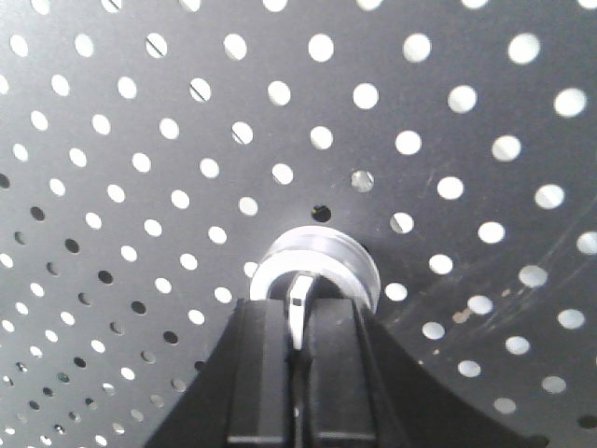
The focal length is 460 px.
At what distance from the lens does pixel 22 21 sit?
0.153 metres

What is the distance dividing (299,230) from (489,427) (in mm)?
84

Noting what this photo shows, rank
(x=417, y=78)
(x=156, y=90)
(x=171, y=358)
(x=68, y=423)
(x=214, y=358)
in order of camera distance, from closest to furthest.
(x=214, y=358), (x=417, y=78), (x=156, y=90), (x=171, y=358), (x=68, y=423)

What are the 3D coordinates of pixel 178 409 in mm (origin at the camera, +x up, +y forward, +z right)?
(-32, 75, -19)

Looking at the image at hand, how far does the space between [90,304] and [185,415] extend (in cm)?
13.7

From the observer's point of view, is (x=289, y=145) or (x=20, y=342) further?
(x=20, y=342)

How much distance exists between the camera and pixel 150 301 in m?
0.182

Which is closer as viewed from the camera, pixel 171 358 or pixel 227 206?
pixel 227 206

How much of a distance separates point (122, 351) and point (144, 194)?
75 millimetres

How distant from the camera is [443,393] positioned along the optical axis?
0.075 m

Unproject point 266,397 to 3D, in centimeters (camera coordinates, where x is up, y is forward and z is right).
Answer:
(-3.2, 7.9, -0.5)

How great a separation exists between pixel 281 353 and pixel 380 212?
0.218 ft

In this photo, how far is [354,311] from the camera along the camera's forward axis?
10.4 centimetres

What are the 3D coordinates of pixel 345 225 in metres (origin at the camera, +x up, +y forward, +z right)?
(-0.005, 0.150, 0.016)

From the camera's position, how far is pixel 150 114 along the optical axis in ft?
0.504

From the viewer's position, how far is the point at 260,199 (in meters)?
0.154

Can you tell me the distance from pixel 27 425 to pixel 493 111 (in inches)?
10.25

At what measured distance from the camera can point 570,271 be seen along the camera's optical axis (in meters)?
0.135

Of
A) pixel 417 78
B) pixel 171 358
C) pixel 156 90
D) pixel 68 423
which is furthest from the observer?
pixel 68 423

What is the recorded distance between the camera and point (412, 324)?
15.7 cm

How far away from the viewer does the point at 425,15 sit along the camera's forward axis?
12.2 cm

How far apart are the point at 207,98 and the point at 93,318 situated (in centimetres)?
11.0
